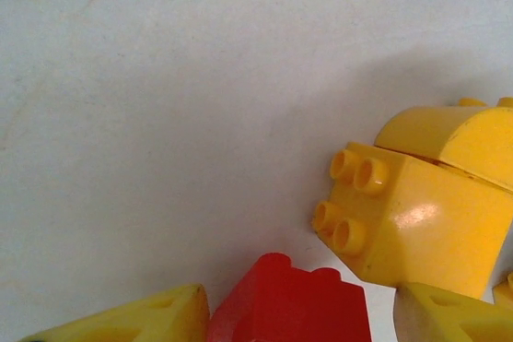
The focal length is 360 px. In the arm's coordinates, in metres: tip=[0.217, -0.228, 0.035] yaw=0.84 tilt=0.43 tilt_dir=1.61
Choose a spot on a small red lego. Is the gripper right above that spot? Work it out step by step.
Small red lego: at (286, 316)
Where the gripper would land: (301, 302)
Gap right in the picture ≈ -0.006 m
Gap up in the picture ≈ 0.004 m
Picture right, in the arm's axes = (cos(yaw), sin(yaw)) = (cos(0.84), sin(0.84)) = (0.667, 0.745)
Picture up, in the arm's axes = (-sin(yaw), cos(yaw)) = (-0.745, 0.667)
Move = gap right · picture right + gap up · picture up = -0.006 · (0.667, 0.745) + 0.004 · (-0.745, 0.667) = (-0.007, -0.002) m
Target = tip + move = (0.217, -0.228) + (-0.007, -0.002) = (0.210, -0.230) m
Length of the move = √((-0.007)² + (-0.002)²) = 0.007 m
Lined up (within 0.02 m)? 0.007 < 0.02, so yes
